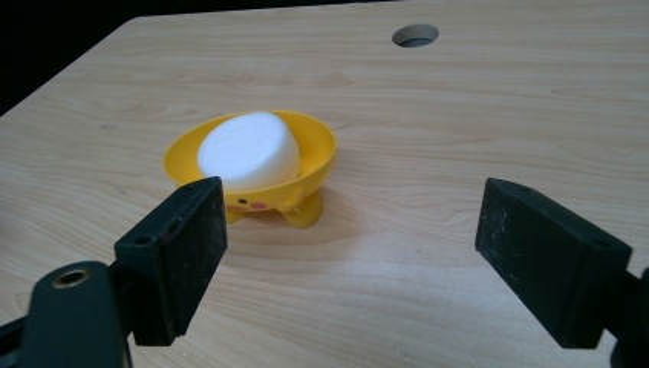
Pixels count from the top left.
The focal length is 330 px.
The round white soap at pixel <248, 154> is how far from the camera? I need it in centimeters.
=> 20.7 cm.
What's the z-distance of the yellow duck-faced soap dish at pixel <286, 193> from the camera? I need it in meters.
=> 0.199 m.
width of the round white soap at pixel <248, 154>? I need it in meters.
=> 0.064 m.
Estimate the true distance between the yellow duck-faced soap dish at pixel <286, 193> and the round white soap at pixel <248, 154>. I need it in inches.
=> 1.4 in.
